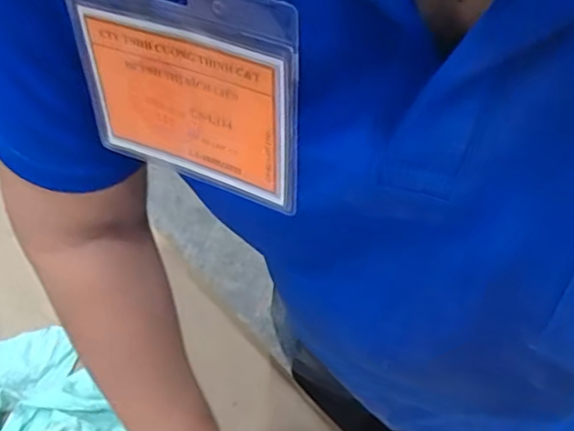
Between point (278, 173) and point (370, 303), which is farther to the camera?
point (370, 303)

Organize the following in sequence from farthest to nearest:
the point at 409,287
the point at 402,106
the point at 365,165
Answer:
the point at 409,287 → the point at 365,165 → the point at 402,106

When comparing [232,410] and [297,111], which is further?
[232,410]

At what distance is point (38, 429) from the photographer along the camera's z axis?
0.548 m

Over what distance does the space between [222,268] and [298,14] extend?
1320 mm

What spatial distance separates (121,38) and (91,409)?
44.5 cm

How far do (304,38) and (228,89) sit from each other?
0.040m

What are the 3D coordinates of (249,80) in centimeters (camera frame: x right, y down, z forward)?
(-1.3, -4.7, 20.2)

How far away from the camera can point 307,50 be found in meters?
0.184

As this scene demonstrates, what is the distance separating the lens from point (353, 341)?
313 mm

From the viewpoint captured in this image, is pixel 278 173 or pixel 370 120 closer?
pixel 370 120

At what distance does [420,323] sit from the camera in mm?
252

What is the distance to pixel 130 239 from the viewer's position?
1.252 ft

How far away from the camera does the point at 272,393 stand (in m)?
0.619

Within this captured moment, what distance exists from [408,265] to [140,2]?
140 mm

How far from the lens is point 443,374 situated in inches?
11.33

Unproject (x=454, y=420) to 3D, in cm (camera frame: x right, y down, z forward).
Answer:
(11.0, 13.3, 35.7)

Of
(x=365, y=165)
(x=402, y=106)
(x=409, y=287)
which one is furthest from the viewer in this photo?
(x=409, y=287)

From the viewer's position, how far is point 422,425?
0.400 m

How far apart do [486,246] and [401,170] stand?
40 mm

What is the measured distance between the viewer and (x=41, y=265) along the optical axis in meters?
0.361

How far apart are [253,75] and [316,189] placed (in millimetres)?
49

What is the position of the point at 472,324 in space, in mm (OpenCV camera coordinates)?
(77, 45, 228)
